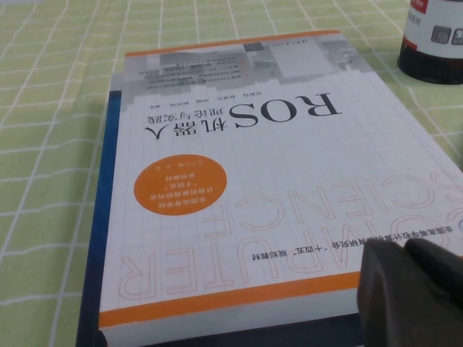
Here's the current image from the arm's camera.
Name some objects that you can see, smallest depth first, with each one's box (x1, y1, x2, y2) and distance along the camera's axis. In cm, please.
- dark blue book: [76, 75, 362, 347], 19.0 cm
- white book: [99, 31, 463, 347], 24.0 cm
- dark bottle: [398, 0, 463, 85], 41.0 cm

